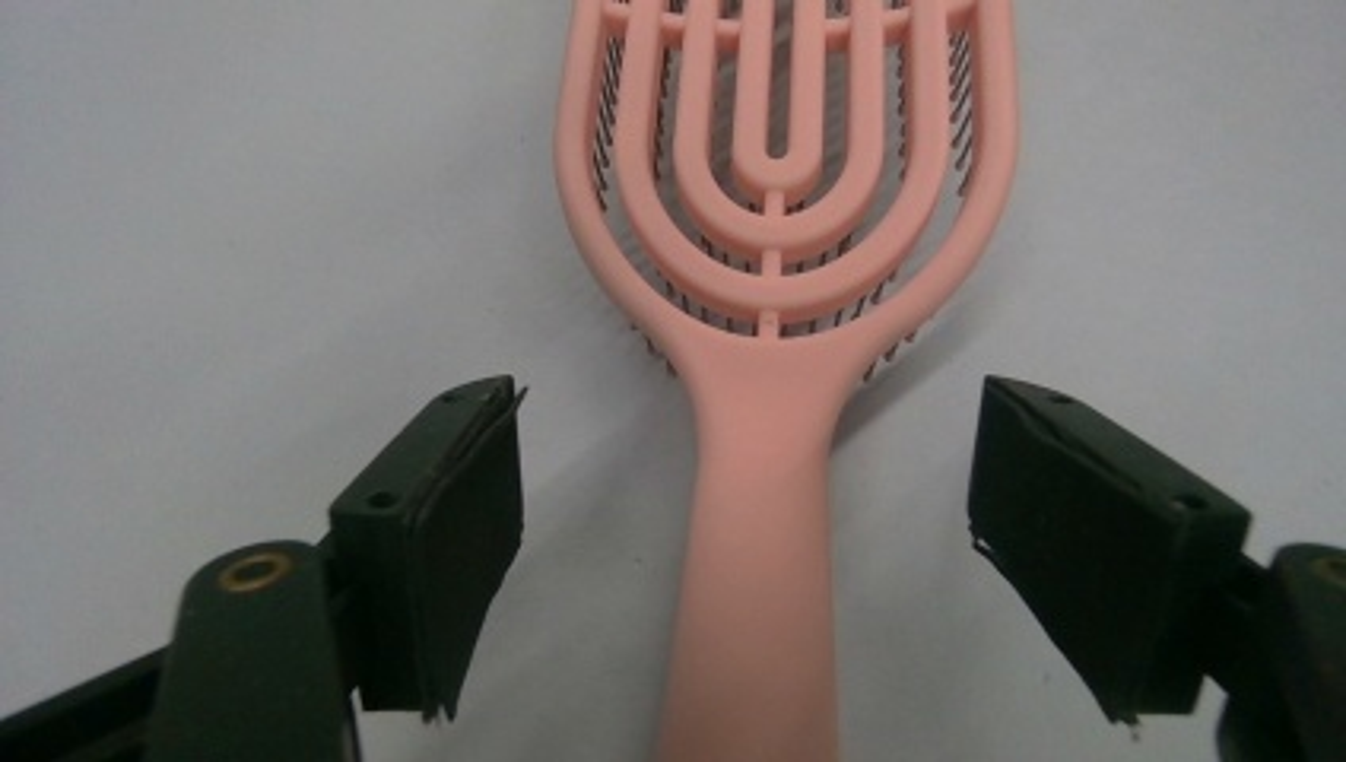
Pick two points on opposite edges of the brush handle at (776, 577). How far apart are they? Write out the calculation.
True span ≈ 2.1 cm
Edges: (684, 577), (830, 577)
Apparent span = 830 - 684 = 146 px
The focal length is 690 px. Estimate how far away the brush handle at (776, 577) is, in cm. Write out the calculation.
Depth = focal length · true span / apparent span = 690 · 2.1 / 146 = 9.9 cm
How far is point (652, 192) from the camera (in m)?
0.111
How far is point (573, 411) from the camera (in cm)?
13.1
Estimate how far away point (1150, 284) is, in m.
0.137
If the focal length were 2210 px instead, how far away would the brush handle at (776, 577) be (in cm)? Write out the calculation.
Depth = focal length · true span / apparent span = 2210 · 2.1 / 146 = 31.8 cm
